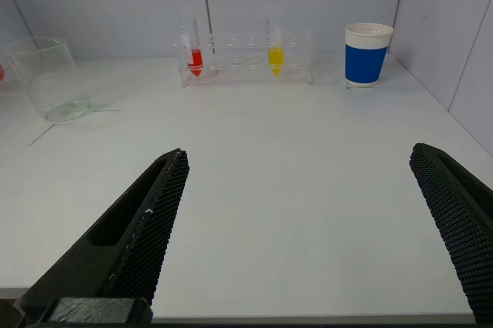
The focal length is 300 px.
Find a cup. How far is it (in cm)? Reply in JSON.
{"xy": [368, 35], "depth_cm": 46.0}
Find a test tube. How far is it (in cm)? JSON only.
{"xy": [273, 43], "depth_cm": 53.2}
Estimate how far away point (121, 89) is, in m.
0.545
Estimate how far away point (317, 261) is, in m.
0.250
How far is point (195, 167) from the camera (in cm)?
35.3
